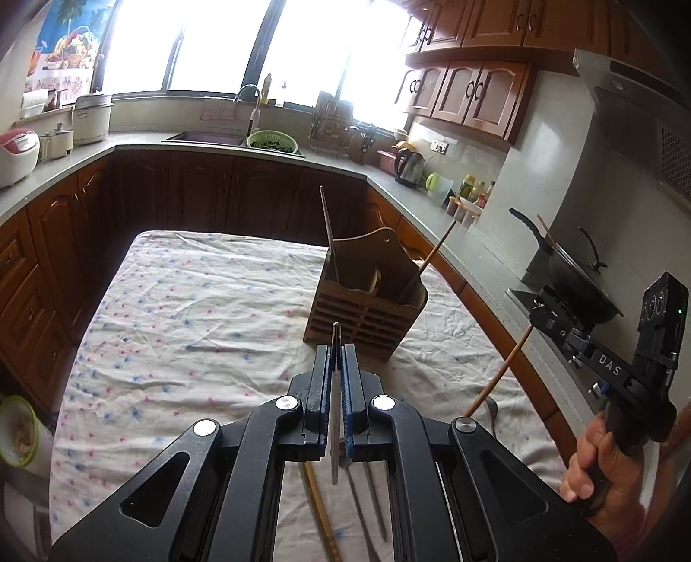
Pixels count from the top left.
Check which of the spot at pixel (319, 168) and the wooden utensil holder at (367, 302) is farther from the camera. The spot at pixel (319, 168).
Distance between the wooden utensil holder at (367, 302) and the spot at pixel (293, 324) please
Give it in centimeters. 14 cm.
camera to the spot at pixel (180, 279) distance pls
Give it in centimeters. 42 cm.
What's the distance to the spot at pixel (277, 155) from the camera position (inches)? 48 in.
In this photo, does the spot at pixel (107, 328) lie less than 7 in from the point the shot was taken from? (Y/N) N.
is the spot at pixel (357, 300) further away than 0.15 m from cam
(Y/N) Y.
